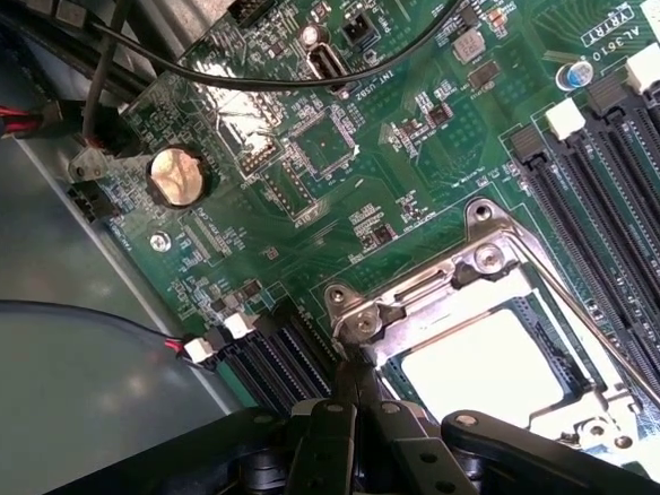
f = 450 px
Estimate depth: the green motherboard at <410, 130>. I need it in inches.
Roughly 5.5 inches
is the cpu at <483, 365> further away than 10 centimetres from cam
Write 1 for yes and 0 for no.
1
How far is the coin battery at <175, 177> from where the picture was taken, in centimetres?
Roughly 15.4 centimetres
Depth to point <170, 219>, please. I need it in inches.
Roughly 6.5 inches
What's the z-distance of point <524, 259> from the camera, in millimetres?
Roughly 139 millimetres
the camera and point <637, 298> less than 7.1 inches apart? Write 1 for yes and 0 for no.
1
